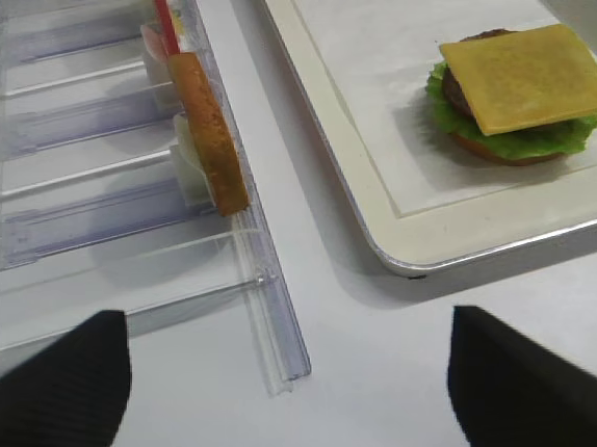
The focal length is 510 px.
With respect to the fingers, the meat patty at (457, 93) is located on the right.
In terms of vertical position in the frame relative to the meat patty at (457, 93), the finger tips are further down.
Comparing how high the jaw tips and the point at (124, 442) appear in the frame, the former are higher.
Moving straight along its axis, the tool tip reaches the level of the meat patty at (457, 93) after 0.25 m.
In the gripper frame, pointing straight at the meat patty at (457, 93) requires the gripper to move up.
